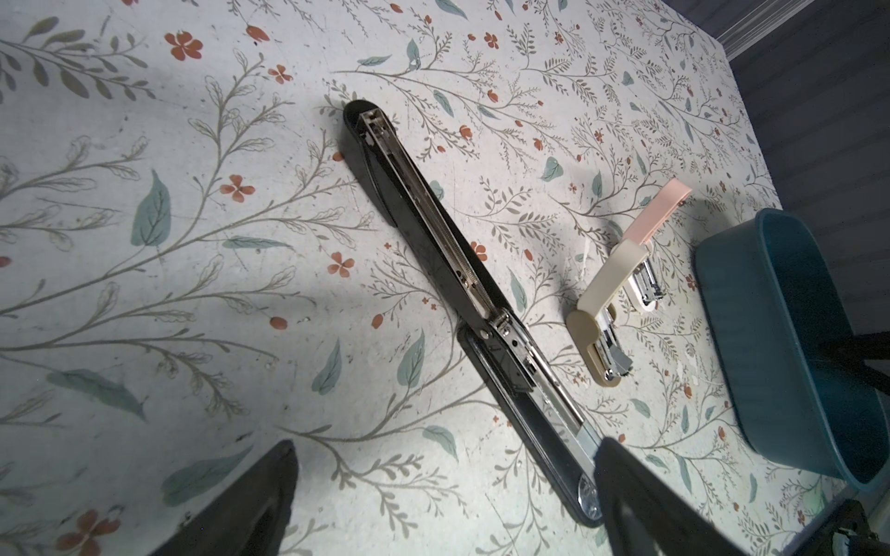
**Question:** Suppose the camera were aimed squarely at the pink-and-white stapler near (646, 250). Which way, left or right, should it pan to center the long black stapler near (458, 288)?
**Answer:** left

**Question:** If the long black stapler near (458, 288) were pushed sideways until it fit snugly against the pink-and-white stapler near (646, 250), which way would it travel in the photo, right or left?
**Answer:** right

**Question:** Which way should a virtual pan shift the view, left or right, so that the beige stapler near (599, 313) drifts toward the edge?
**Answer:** left

